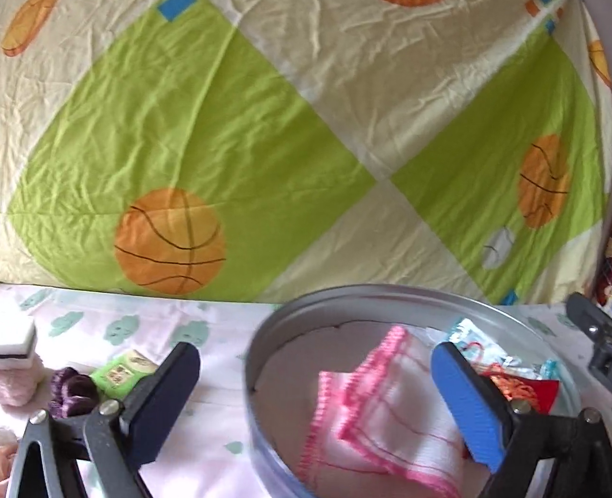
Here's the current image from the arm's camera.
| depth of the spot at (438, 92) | 28.8cm |
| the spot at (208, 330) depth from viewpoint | 31.5cm |
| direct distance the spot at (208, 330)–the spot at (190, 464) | 17.8cm |
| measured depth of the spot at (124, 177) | 28.0cm |
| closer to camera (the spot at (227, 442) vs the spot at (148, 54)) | the spot at (227, 442) |
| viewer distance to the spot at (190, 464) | 14.8cm |
